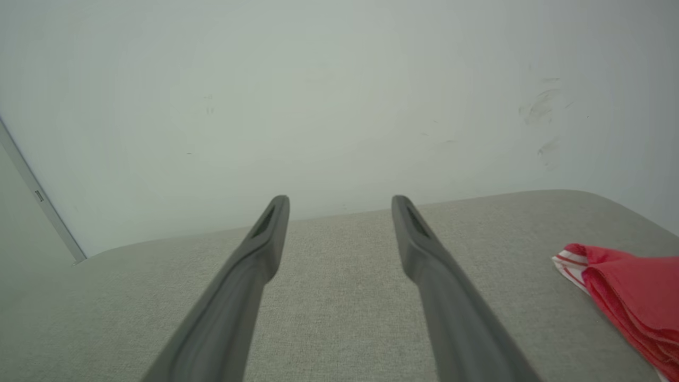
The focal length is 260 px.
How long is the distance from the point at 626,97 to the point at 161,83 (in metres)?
1.029

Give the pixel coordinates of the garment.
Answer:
[631,292]

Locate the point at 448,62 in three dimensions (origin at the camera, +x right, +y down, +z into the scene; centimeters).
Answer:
(22.4, -25.8, 52.1)

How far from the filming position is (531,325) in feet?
0.724

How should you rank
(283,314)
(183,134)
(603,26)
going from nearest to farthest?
(283,314)
(603,26)
(183,134)

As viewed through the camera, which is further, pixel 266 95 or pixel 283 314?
pixel 266 95

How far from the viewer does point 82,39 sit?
1.997 ft

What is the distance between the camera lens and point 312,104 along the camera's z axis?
58.8 cm

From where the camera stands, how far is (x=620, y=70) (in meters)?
0.479

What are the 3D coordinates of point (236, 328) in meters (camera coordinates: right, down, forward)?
(-0.025, 0.033, 0.062)

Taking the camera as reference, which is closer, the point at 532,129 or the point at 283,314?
the point at 283,314

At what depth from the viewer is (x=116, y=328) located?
12.83 inches

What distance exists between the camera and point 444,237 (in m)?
0.361

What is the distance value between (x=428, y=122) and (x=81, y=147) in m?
0.959

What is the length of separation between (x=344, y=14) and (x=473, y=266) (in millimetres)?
515

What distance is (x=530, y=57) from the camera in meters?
0.496

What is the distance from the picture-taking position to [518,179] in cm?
58.4

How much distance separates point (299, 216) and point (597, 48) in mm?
735
